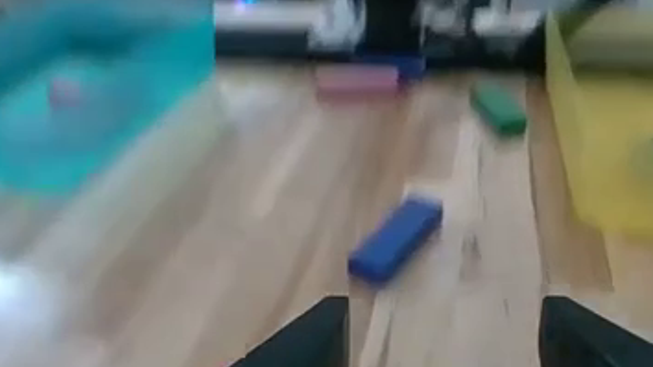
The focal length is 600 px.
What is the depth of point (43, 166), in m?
0.40
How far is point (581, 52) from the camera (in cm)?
55.9
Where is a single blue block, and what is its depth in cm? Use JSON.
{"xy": [393, 236], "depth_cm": 35.5}
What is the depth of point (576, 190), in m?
0.39
